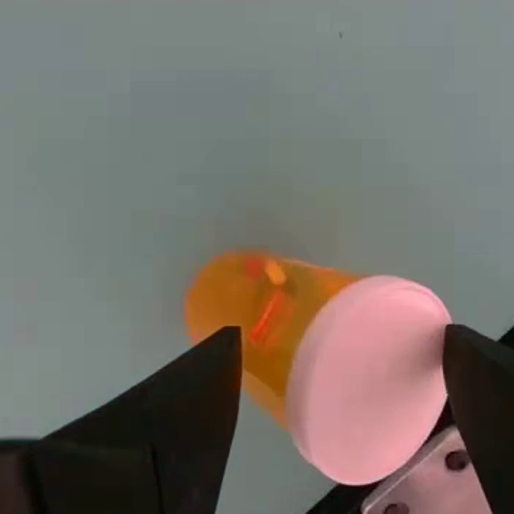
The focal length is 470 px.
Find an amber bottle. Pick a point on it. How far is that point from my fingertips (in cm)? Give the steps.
Where the fingertips would meet: at (339, 342), depth ≈ 10.9 cm
Amber bottle: at (314, 355), depth ≈ 9.4 cm
Forward = object depth - fingertip depth = 9.4 - 10.9 = -1.5 cm
Right of the fingertips ≈ -0.6 cm
Down from the fingertips ≈ 0.0 cm
Distance = √(forward² + right² + down²) = √((-1.5)² + (-0.6)² + 0.0²) = 1.6 cm
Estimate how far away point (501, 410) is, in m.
0.079
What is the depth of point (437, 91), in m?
0.140
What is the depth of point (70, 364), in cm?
15.4
